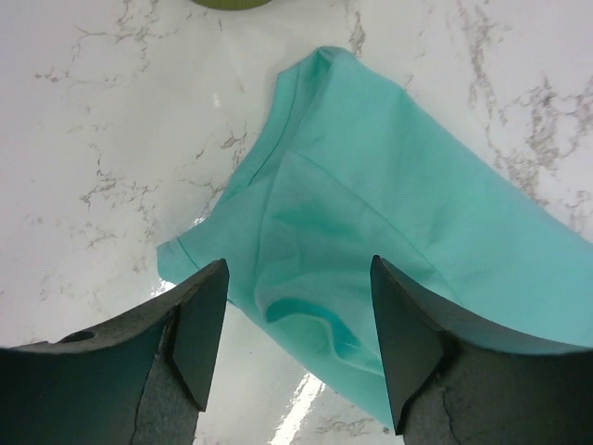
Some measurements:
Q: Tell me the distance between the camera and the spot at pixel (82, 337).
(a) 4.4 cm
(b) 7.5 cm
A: b
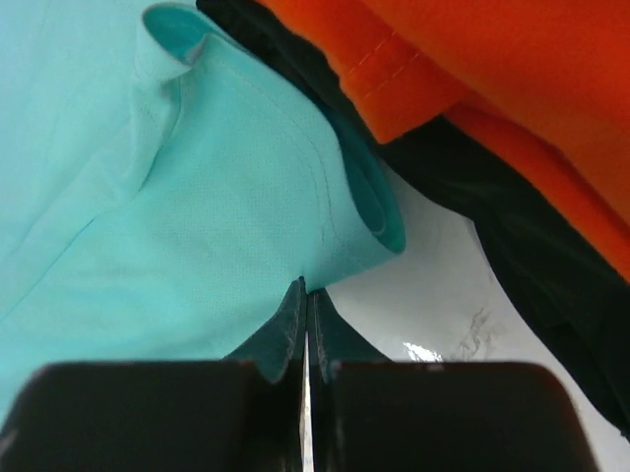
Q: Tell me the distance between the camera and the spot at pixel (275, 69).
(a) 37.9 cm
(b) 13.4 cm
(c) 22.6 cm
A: b
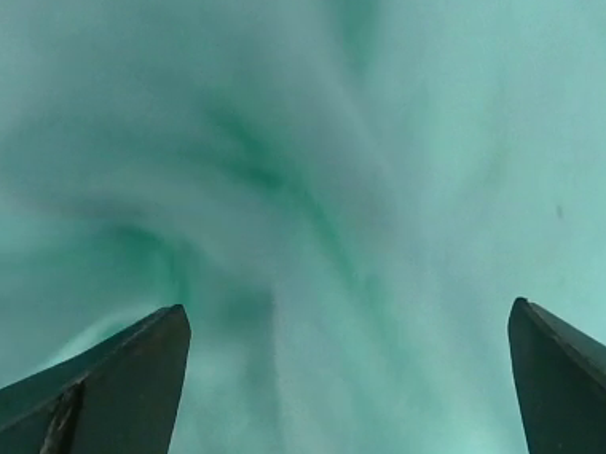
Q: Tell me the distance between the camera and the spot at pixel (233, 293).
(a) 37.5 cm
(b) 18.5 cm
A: b
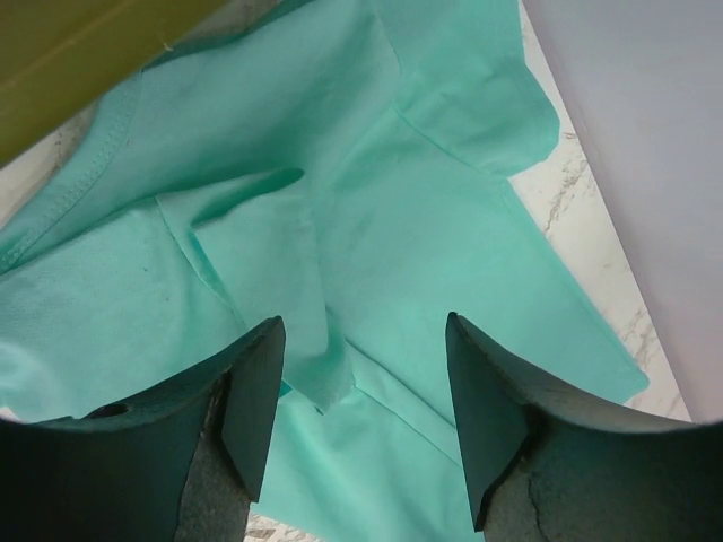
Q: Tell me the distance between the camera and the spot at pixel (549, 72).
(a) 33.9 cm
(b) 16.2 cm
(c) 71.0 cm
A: a
